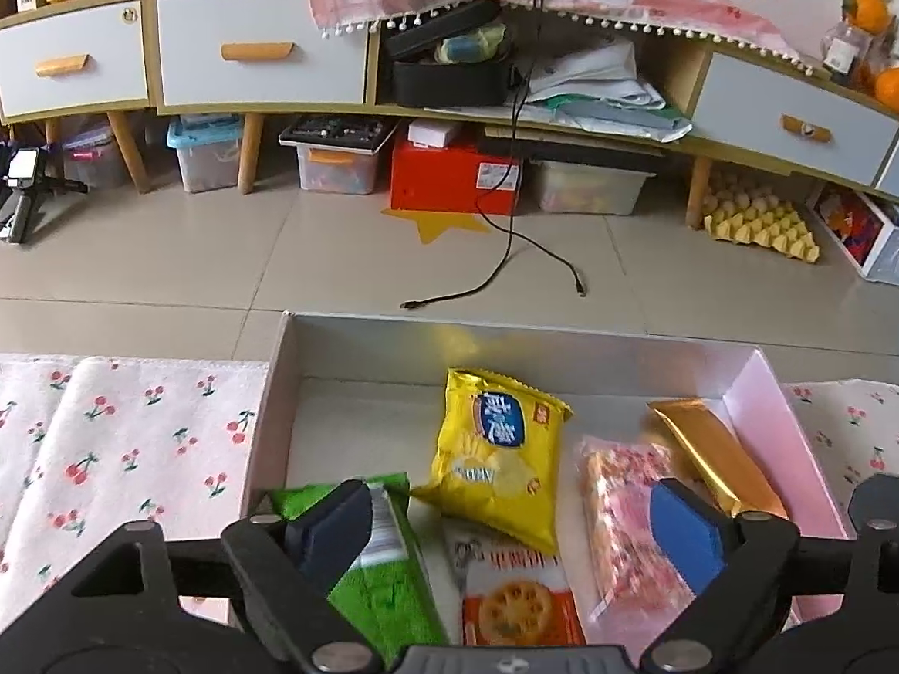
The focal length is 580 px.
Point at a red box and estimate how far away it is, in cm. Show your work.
Location: (448, 180)
Endpoints: (391, 171), (518, 180)
Span in pixels = √((518 − 391)² + (180 − 171)²) = 127 px
Real span ≈ 21.9 cm
Depth = focal length × real span / span in pixels = 580 × 21.9 / 127 = 100.0 cm
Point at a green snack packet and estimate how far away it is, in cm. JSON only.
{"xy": [380, 594], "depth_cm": 16.7}
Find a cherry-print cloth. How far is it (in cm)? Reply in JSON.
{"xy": [24, 458], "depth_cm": 20.7}
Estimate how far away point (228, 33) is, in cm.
71.1
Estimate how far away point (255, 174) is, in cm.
94.1
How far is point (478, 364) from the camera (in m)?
0.281
